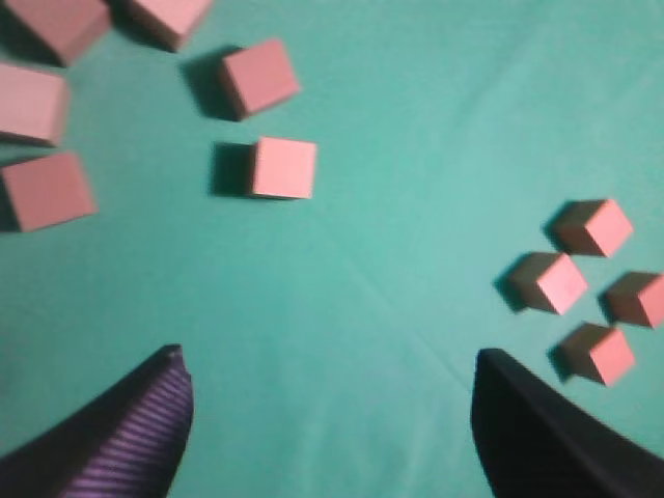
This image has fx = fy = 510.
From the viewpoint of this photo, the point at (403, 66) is thirty-three centimetres away.
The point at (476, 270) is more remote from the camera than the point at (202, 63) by seven centimetres.
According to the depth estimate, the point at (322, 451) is thirty-two centimetres from the camera.
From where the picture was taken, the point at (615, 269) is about thirty-nine centimetres away.
